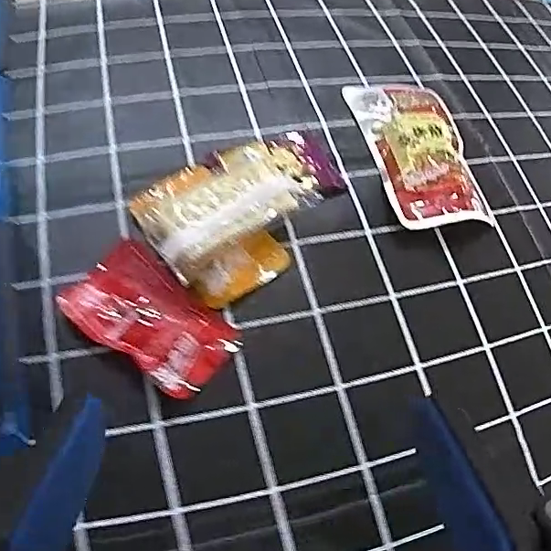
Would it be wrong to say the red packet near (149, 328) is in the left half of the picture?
no
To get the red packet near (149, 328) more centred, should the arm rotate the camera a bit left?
yes
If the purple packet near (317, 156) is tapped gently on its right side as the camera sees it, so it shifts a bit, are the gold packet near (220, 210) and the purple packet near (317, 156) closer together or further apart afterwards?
closer together
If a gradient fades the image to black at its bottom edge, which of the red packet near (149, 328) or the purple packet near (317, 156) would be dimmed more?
the red packet
